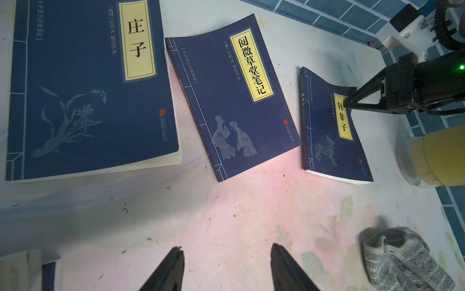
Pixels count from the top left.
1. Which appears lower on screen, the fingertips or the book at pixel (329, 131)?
The fingertips
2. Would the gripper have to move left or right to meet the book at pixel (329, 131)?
Right
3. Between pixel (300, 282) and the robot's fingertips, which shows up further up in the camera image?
The robot's fingertips
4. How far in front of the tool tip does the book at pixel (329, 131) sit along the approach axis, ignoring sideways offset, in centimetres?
20.8 cm
